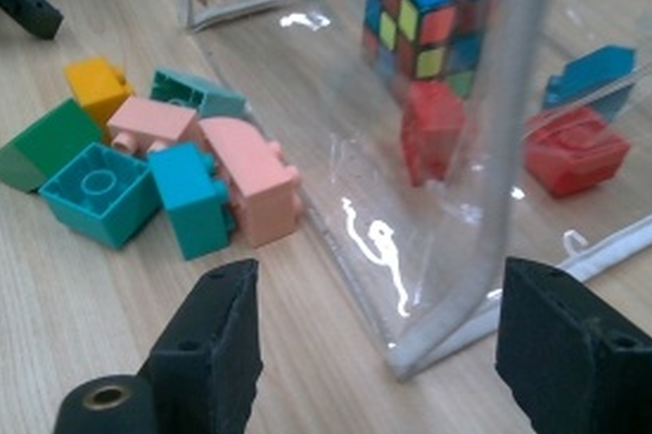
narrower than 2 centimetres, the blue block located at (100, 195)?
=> no
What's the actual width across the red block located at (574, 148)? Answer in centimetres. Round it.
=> 4 centimetres
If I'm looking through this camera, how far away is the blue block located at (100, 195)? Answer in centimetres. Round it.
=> 20 centimetres
